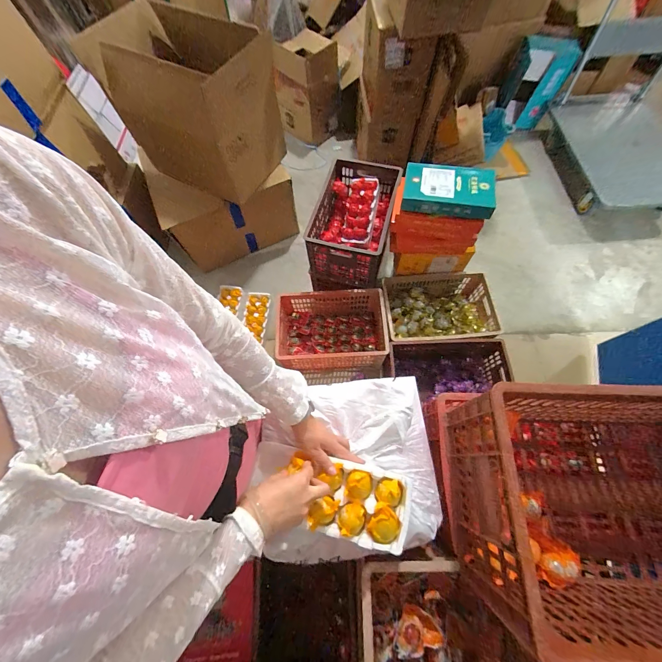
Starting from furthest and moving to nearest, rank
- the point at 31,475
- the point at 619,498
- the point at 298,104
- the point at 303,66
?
the point at 298,104 > the point at 303,66 > the point at 619,498 > the point at 31,475

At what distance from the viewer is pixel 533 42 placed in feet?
5.06

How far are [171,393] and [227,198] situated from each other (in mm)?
1413

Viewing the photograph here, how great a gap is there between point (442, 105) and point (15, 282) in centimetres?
196.2

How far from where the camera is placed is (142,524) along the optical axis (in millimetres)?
220

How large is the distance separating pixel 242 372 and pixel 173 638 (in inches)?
11.39

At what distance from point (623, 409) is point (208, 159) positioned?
1.60m

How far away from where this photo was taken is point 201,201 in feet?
4.84

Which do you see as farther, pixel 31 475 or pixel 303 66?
pixel 303 66

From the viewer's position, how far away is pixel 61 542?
0.585 feet

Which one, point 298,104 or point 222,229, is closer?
point 222,229

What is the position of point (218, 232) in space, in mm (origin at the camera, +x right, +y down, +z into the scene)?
(-595, -524, 1573)

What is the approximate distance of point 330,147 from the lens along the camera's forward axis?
1971 millimetres

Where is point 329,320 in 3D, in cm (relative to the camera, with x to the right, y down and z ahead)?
(-0.8, -5.2, 148.1)

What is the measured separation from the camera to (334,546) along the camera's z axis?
55.4 cm

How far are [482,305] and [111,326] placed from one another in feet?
4.77

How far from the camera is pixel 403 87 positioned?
4.743 ft

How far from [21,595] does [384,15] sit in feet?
6.13

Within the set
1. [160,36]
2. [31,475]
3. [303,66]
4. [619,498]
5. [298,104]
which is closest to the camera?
[31,475]

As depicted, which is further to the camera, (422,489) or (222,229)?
(222,229)

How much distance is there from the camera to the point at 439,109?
1599 mm

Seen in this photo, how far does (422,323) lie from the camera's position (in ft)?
4.50

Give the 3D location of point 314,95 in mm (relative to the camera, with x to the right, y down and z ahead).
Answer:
(-106, -1479, 1862)
